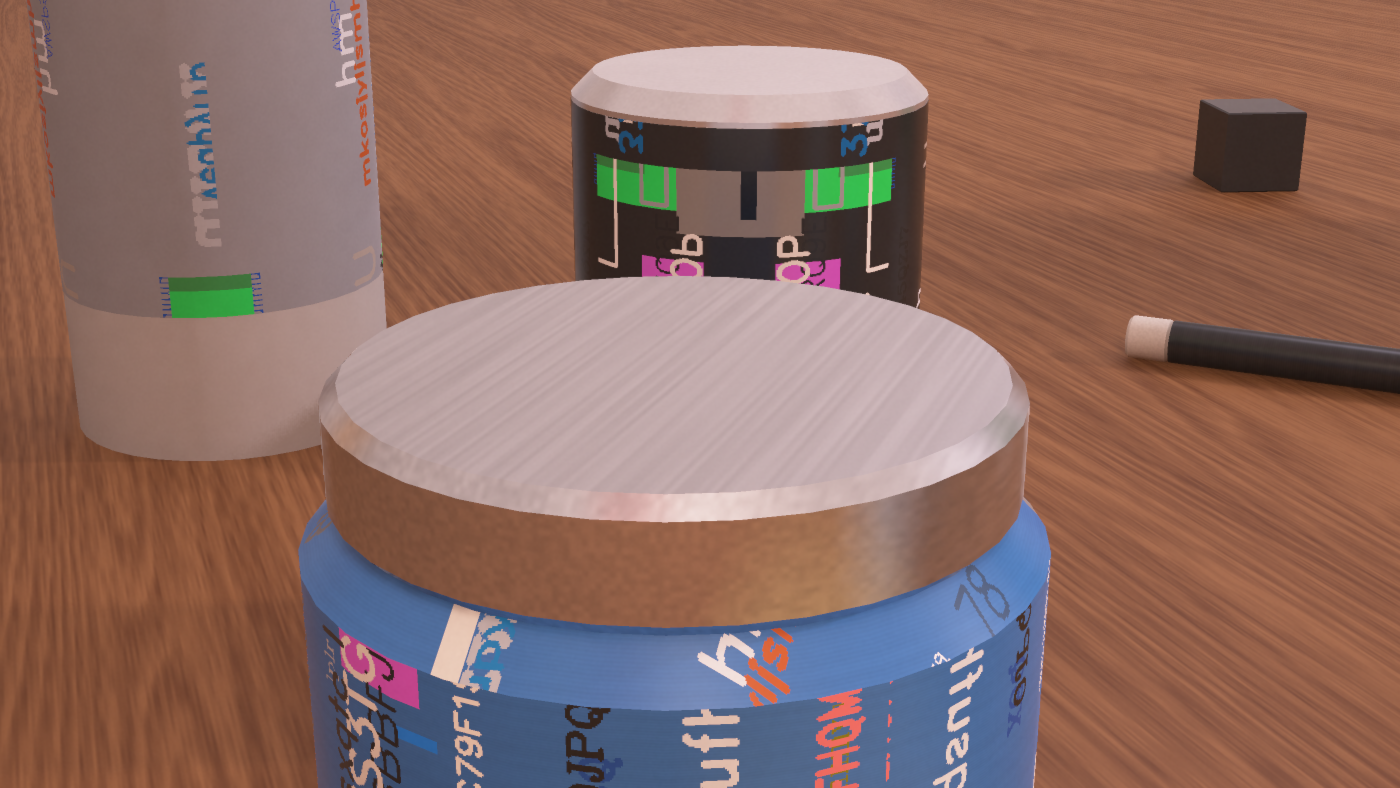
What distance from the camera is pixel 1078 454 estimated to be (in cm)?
47.2

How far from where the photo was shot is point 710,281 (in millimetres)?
234

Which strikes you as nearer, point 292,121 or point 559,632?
point 559,632

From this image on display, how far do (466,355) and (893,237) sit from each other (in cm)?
12.5

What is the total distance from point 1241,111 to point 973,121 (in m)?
0.19

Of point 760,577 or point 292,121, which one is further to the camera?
point 292,121

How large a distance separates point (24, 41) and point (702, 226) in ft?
3.46

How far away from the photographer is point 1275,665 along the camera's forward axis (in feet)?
1.18

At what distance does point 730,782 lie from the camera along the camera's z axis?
0.555ft

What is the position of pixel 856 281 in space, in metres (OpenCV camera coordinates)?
(0.028, -0.020, 0.307)

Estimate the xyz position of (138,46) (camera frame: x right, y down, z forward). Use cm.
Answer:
(-13.9, -8.6, 43.0)

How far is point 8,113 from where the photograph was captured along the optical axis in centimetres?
95.3

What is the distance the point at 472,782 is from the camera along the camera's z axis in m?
0.17

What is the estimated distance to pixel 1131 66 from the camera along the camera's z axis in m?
1.11

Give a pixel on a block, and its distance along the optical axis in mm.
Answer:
(1249, 145), 765 mm

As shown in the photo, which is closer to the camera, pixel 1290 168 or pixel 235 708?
pixel 235 708

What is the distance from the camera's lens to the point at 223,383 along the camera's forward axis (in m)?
0.46

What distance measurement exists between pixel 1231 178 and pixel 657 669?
0.66 meters
